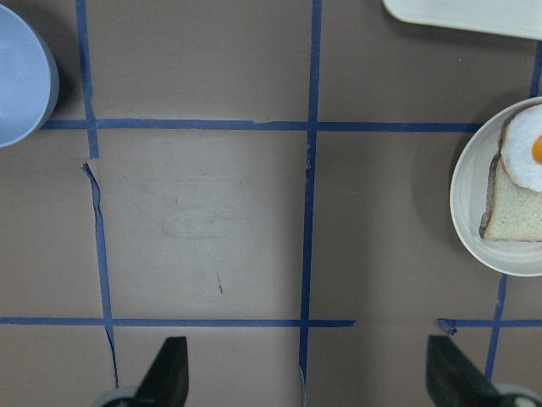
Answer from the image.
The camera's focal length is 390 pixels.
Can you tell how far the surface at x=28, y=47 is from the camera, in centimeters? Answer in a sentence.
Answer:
The camera sees the surface at x=28, y=47 at a depth of 39.3 centimeters.
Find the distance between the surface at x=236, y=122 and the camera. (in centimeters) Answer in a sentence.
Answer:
The distance between the lens and the surface at x=236, y=122 is 42.7 centimeters.
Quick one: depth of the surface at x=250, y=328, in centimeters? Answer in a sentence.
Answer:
Along the camera's viewing axis, the surface at x=250, y=328 is 48.4 centimeters out.
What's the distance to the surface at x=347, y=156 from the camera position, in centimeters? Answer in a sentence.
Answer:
The surface at x=347, y=156 appears at a camera distance of 43.8 centimeters.
